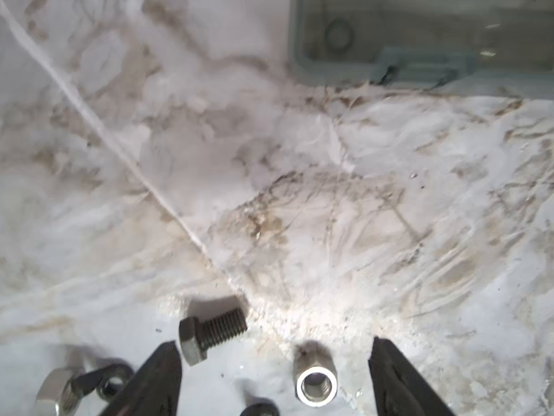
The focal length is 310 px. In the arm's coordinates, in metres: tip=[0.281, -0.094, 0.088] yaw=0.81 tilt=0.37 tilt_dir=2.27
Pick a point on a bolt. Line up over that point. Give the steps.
Bolt: pixel (206, 334)
Going straight down, the gripper lands at: (269, 266)
Offset right in the picture ~ -0.034 m
Offset up in the picture ~ -0.030 m
Picture right, in the arm's axes = (cos(yaw), sin(yaw)) = (cos(0.81), sin(0.81)) = (0.689, 0.724)
Picture up, in the arm's axes = (-sin(yaw), cos(yaw)) = (-0.724, 0.689)
Move = offset right * picture right + offset up * picture up = -0.034 * (0.689, 0.724) + (-0.030) * (-0.724, 0.689) = (-0.002, -0.045) m
Goal = tip + move = (0.281, -0.094) + (-0.002, -0.045) = (0.279, -0.139) m
Length of the move = sqrt((-0.002)**2 + (-0.045)**2) = 0.045 m
Lined up before the move (within 0.02 m)? 0.045 >= 0.02, so no
